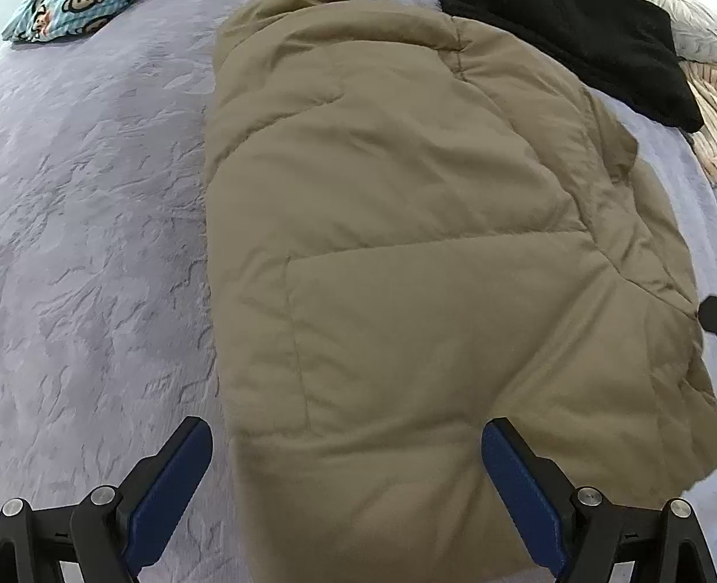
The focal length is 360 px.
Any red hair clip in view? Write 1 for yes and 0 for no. 0
How far does the tan puffer jacket at pixel <401, 284> lie from the point of view of this shot? I need it in m. Roughly is fine. 0.11
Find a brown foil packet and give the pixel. not in view
Where in the image do you see the lavender bed, and how far from the camera (in m)? <51, 273>, 0.19 m
